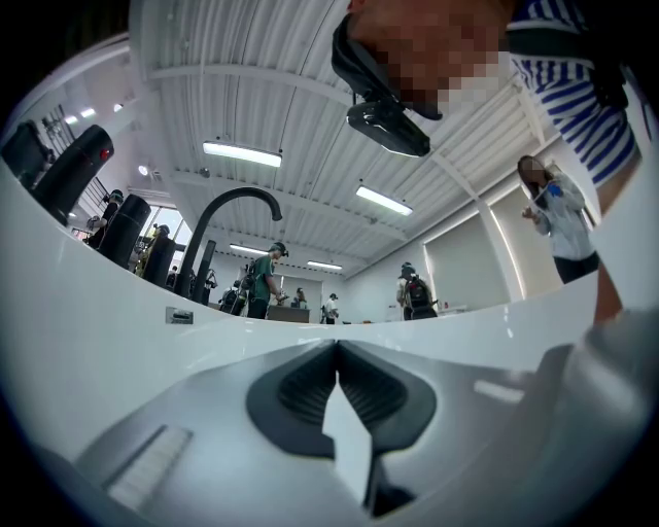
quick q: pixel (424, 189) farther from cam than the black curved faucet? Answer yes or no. yes
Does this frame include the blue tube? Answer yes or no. no
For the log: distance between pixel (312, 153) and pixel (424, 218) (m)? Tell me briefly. roughly 2.78 m
